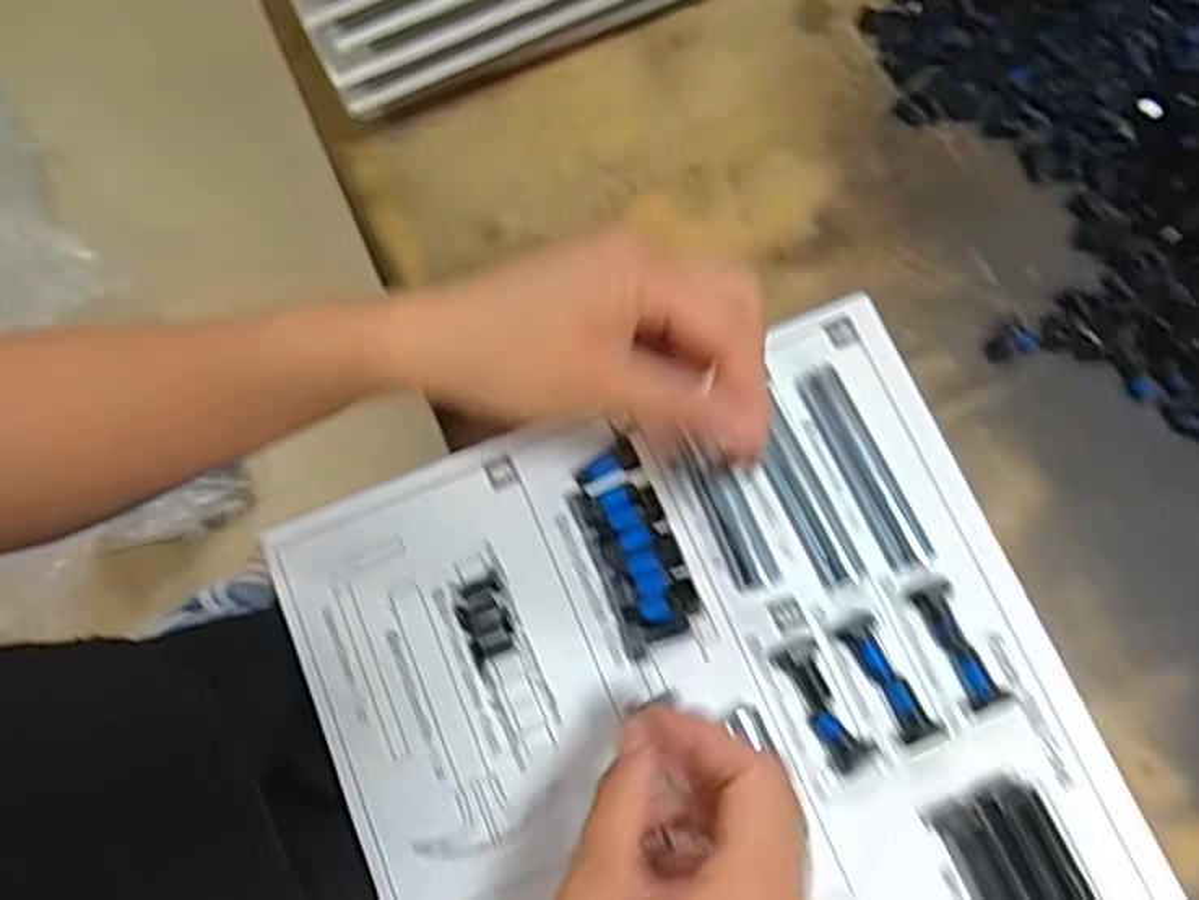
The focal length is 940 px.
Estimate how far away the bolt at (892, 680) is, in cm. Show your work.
Edges: (849, 619), (924, 738)
Actual span ~ 5.4 cm
Apparent span = sqrt((924 - 849)**2 + (738 - 619)**2) = 141 px
Distance = focal length * actual span / apparent span = 940 * 5.4 / 141 = 36.0 cm
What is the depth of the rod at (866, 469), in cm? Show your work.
Edges: (814, 371), (919, 566)
Actual span ~ 9.1 cm
Apparent span = sqrt((919 - 814)**2 + (566 - 371)**2) = 221 px
Distance = focal length * actual span / apparent span = 940 * 9.1 / 221 = 38.7 cm
